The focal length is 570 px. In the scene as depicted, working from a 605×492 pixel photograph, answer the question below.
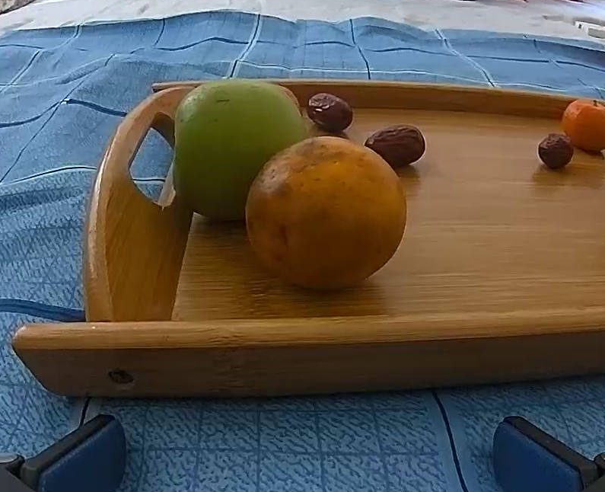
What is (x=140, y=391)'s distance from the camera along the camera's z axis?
0.159 meters

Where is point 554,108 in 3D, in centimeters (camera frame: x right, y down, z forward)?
(18.1, -10.2, 37.6)

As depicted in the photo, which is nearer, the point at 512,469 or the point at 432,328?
the point at 512,469

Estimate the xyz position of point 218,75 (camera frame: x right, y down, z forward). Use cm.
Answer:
(-6.7, -13.7, 43.7)

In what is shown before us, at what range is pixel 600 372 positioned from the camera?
0.171m

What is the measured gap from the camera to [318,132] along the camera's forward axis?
333 millimetres

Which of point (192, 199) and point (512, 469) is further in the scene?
point (192, 199)

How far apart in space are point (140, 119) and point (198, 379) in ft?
0.501

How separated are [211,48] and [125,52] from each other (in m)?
0.110

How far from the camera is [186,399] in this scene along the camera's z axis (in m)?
0.163

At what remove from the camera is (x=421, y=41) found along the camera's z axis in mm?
598

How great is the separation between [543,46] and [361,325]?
0.586m

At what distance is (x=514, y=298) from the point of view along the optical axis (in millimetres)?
201

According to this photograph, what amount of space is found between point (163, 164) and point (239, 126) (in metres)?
0.089

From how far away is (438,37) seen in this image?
61.5cm

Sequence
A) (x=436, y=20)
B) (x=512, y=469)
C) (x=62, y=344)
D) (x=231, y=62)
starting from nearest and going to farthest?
(x=512, y=469) < (x=62, y=344) < (x=231, y=62) < (x=436, y=20)

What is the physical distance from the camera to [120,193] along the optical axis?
20.8cm

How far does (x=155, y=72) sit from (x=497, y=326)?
1.147 feet

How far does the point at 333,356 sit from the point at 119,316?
2.56 inches

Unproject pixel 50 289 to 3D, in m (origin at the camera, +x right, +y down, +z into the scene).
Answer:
(-0.099, 0.016, 0.207)

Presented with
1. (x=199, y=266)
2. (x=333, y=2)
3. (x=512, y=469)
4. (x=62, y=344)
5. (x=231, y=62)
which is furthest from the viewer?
(x=333, y=2)

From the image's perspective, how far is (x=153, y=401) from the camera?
6.36 inches

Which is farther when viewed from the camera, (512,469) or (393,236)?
(393,236)
